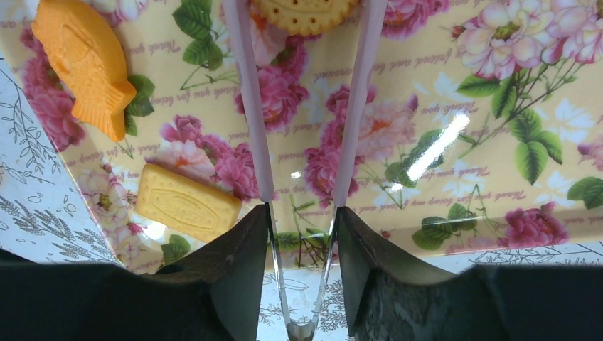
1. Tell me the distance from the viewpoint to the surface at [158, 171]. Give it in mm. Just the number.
164
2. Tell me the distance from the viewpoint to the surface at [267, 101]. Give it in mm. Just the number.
150
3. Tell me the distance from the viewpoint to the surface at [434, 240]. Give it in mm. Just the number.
170
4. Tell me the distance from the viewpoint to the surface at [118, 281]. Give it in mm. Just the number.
35
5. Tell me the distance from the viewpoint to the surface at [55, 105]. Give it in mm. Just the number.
154
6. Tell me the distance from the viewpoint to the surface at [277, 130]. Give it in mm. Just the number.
156
